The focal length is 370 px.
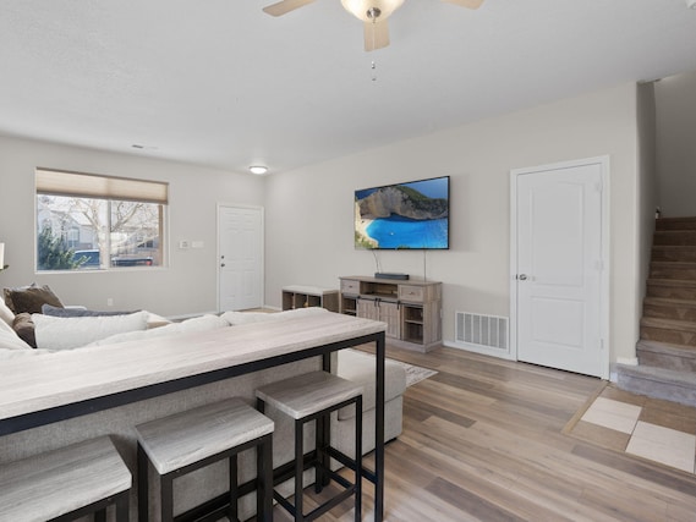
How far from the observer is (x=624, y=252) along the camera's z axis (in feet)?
10.7

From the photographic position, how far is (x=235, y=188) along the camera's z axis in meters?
6.81

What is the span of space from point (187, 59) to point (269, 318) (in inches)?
84.9

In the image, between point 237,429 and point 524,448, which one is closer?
point 237,429

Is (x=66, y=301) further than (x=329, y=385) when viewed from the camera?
Yes

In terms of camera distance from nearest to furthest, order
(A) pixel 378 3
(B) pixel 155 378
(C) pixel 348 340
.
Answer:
(B) pixel 155 378 → (C) pixel 348 340 → (A) pixel 378 3

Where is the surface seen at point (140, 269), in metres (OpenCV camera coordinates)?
(-3.25, 0.13, 5.73)

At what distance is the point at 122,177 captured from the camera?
5.49 m

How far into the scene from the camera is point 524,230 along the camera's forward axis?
3828mm

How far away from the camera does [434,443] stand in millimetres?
2288

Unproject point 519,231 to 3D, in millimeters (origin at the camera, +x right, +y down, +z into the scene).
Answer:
(1775, -305, 3865)

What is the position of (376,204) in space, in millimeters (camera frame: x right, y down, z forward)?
(387, -777, 5108)

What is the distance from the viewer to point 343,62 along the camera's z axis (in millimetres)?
2830

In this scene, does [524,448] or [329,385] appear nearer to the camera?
[329,385]

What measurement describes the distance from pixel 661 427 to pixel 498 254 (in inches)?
78.4

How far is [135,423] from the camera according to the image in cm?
130

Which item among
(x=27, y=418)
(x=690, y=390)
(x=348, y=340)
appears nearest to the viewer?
(x=27, y=418)

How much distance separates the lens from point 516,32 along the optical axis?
2446 mm

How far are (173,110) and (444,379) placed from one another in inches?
147

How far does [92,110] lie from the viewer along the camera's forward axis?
3717mm

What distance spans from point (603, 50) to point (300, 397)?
313 centimetres

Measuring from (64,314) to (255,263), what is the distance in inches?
200

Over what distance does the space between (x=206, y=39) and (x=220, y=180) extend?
429 cm
